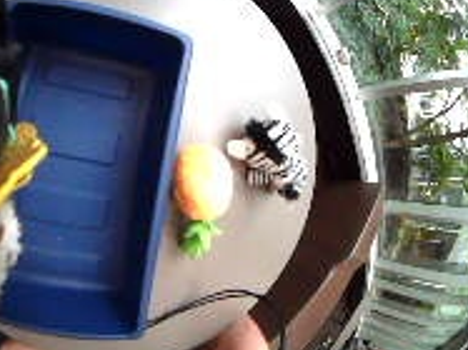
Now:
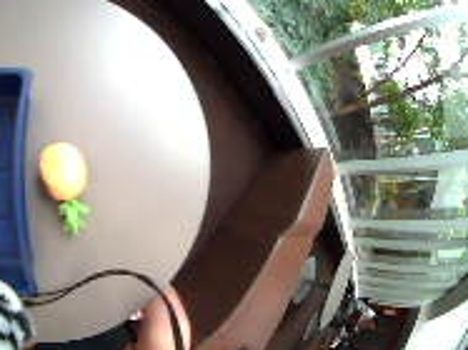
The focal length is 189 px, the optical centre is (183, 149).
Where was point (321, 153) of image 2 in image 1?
[378, 190]
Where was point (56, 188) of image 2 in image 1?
[196, 205]
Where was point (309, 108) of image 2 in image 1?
[369, 140]
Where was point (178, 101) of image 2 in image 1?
[300, 118]
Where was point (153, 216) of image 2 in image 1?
[261, 240]
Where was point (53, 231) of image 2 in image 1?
[157, 252]
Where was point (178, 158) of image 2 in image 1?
hidden
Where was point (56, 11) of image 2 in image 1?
out of view
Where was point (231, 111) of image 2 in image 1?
hidden
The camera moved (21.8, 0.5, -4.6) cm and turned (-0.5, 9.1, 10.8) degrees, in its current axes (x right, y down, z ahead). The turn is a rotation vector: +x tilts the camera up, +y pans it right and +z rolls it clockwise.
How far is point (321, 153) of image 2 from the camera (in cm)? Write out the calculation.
Same point in image 1: (378, 190)
Lens distortion: too large to triangulate
Estimated depth ≈ 101.2 cm
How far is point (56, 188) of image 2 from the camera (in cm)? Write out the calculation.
Same point in image 1: (196, 205)
Lens distortion: too large to triangulate
Estimated depth ≈ 28.3 cm
